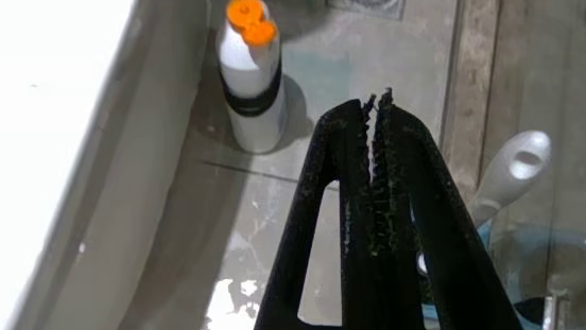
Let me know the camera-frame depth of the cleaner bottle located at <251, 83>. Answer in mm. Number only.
633
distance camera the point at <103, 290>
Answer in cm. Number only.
67.8
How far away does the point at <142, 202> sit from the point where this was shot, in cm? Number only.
71.9
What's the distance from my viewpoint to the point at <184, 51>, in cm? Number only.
79.4
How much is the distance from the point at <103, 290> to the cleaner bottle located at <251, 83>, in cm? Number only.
25.2
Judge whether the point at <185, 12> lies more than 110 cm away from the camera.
no
